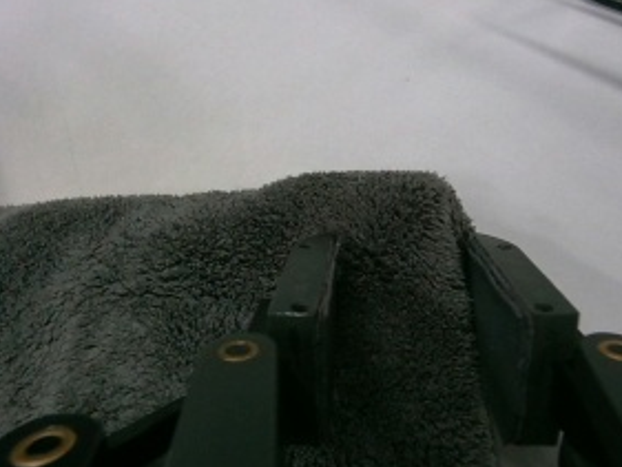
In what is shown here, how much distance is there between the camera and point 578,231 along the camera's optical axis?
11.2 centimetres

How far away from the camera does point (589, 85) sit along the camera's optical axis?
131 mm

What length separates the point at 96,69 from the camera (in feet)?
0.683

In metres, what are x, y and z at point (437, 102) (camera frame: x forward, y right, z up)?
(0.145, 0.039, 0.040)

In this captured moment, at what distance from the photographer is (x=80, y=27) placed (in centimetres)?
22.9

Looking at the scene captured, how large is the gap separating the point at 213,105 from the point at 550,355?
0.143 m

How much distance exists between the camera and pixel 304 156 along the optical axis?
151mm

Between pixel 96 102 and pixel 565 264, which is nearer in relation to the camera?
pixel 565 264

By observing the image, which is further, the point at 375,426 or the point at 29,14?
the point at 29,14

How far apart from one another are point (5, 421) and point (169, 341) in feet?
0.116

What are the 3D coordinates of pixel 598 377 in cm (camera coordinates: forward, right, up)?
(5.7, 3.7, -1.8)

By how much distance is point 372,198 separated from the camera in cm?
9.4

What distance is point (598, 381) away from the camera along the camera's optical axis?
2.23 inches

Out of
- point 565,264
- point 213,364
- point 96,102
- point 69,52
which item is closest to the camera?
point 213,364

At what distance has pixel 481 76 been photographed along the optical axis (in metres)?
0.144

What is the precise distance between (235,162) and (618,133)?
0.368ft

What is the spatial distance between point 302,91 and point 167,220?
7.6cm

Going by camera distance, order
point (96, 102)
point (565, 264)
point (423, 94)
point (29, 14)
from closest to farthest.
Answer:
1. point (565, 264)
2. point (423, 94)
3. point (96, 102)
4. point (29, 14)

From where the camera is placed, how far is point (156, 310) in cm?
10.0

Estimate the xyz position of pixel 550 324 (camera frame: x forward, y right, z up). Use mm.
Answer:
(65, 34, -13)

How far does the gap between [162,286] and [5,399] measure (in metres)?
0.038

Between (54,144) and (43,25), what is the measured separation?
86 mm

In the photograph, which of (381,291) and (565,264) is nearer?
(381,291)
